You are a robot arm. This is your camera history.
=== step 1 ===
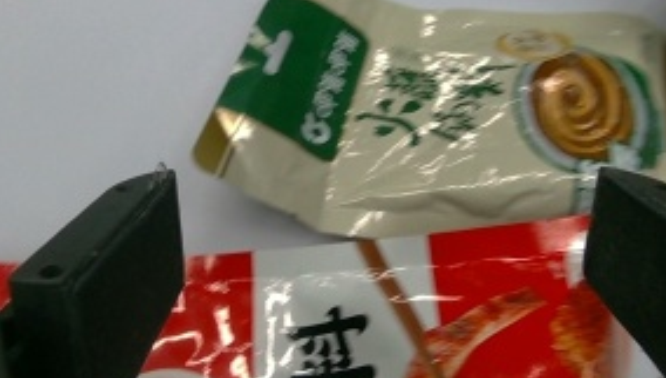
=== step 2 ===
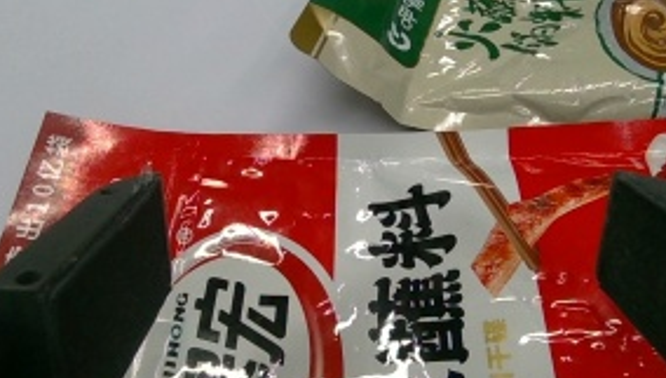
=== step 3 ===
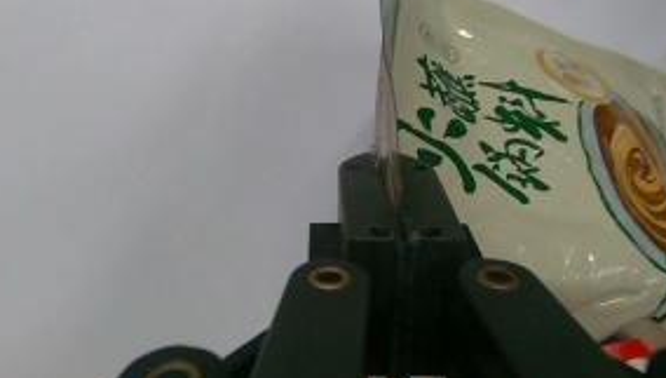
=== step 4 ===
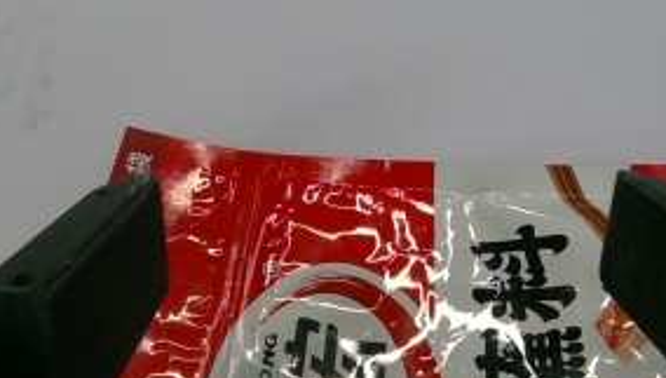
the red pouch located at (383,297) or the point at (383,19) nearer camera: the red pouch located at (383,297)
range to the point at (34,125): 21.2 centimetres
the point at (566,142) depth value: 17.8 centimetres
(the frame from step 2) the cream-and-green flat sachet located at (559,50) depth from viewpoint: 18.9 centimetres
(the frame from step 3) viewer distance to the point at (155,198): 19.5 centimetres
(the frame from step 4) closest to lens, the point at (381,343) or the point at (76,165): the point at (381,343)
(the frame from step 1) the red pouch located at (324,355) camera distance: 15.5 centimetres
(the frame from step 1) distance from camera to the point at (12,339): 6.6 centimetres
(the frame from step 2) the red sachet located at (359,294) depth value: 15.3 centimetres
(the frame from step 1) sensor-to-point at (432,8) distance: 24.4 centimetres
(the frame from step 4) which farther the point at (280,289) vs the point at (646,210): the point at (280,289)
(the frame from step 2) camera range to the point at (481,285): 14.5 centimetres
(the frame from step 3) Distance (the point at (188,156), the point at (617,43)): 18.8 centimetres
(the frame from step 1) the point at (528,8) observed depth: 23.7 centimetres
